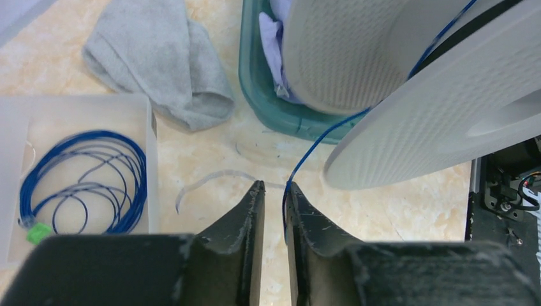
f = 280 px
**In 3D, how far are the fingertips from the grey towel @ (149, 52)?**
about 301 mm

